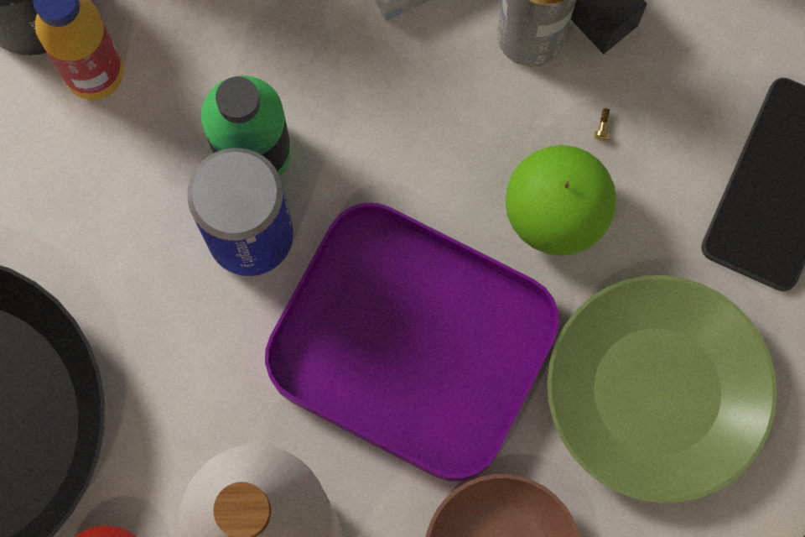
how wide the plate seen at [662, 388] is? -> It's about 16.7 centimeters across.
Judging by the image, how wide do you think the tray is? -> Close to 19.0 centimeters.
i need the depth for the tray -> It's 117.1 centimeters away.
